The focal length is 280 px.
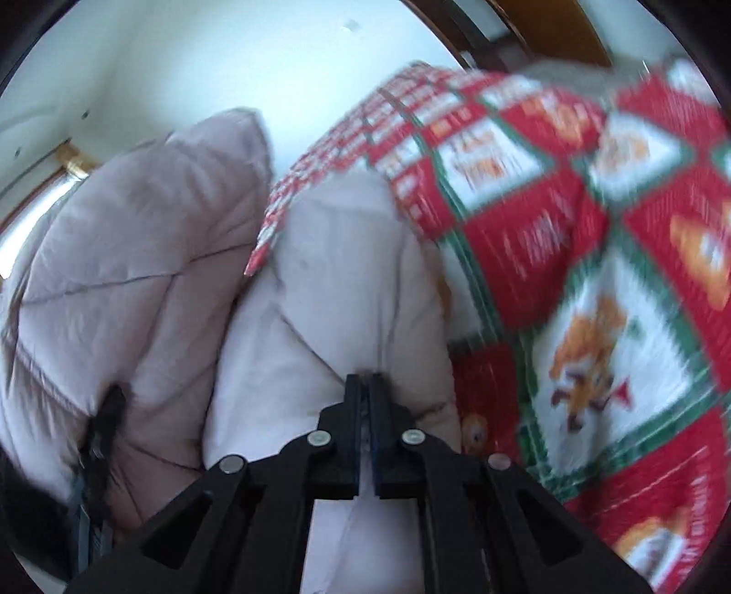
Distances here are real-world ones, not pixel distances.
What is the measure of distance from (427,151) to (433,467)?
1.034 ft

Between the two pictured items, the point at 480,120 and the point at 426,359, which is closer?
the point at 426,359

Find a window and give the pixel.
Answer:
[27,228]

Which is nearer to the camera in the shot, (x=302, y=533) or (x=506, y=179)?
(x=302, y=533)

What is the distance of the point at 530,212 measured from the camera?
14.1 cm

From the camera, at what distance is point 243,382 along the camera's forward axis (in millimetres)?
125

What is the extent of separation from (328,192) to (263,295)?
7.4 centimetres

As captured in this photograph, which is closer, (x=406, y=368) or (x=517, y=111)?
(x=406, y=368)

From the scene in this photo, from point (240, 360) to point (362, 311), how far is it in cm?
6.8

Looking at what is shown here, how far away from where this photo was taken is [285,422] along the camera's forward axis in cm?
10.7

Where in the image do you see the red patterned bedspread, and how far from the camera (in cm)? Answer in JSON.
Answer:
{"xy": [595, 283], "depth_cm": 9.4}

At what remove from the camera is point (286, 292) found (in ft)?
0.443

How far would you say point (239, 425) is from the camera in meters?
0.115

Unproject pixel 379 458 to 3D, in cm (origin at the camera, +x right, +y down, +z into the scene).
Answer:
(0.7, 4.3, 7.2)

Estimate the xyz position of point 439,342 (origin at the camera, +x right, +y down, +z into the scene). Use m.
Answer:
(0.038, 0.015, 0.123)

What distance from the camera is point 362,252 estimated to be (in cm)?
13.5

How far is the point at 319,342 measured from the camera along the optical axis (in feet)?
0.405

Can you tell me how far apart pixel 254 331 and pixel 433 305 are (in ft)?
0.295

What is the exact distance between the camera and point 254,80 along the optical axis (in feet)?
3.767
